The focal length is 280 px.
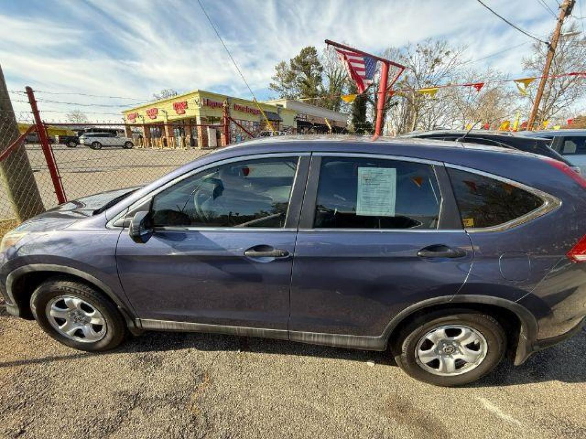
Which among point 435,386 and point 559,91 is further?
point 559,91

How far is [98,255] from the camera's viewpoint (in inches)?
79.7

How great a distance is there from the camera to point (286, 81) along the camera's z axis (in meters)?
40.9

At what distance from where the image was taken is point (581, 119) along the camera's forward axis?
31.4 metres

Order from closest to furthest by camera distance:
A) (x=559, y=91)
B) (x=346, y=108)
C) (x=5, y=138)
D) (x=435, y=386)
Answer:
(x=435, y=386), (x=5, y=138), (x=559, y=91), (x=346, y=108)

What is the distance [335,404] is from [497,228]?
1.59m

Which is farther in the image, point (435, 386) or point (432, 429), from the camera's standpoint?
point (435, 386)

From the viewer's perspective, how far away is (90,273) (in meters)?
2.08

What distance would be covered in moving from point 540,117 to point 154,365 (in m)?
35.9

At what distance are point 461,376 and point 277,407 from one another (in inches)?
53.7

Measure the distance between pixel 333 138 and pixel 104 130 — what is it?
3734 cm

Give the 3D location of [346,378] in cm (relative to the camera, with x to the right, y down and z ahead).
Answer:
(42, 123, 216)

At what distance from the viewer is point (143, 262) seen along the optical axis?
200 centimetres

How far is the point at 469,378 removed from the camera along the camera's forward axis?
2.06 meters

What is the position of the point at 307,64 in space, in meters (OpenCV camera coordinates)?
(1.97, -21.69, 39.16)

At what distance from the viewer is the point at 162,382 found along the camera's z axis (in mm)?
2098

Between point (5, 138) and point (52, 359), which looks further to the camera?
point (5, 138)

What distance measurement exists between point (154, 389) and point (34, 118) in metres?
4.74

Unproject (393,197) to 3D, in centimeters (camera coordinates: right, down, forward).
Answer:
(66, -15, 184)

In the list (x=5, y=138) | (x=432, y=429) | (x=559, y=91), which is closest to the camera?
(x=432, y=429)

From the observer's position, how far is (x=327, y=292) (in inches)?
74.6

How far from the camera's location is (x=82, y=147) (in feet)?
100

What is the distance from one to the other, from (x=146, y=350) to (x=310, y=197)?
6.36ft
